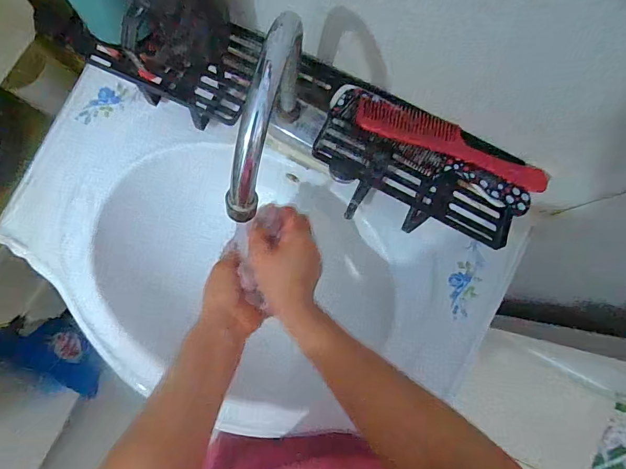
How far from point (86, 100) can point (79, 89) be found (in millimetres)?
21

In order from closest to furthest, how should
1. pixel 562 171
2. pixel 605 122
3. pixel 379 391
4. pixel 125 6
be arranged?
pixel 379 391, pixel 125 6, pixel 605 122, pixel 562 171

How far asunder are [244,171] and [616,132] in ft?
1.292

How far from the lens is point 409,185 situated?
398 millimetres

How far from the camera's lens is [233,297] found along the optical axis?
0.399m

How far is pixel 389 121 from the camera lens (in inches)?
16.06

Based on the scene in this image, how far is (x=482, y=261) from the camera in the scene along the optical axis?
49.8cm

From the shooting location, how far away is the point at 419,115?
41.5 centimetres

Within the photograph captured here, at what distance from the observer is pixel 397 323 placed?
50.5 centimetres

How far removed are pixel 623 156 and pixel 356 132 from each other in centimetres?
27.1

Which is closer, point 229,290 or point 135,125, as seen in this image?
point 229,290

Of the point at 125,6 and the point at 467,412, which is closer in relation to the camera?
the point at 125,6

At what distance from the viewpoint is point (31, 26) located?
1.445 ft

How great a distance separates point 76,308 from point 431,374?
446 millimetres

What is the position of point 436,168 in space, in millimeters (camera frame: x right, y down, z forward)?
(125, -67, 400)

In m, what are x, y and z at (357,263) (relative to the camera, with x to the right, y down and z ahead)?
(0.061, 0.039, 0.544)

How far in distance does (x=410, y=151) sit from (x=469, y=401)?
1.041 feet

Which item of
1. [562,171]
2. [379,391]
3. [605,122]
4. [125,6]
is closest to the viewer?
[379,391]

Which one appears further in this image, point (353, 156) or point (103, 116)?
point (103, 116)

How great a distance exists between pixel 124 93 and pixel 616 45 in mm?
565

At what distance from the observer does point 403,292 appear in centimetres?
50.5

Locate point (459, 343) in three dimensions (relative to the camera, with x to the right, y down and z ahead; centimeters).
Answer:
(18.3, 13.6, 49.3)

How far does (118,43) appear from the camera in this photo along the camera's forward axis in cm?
39.7
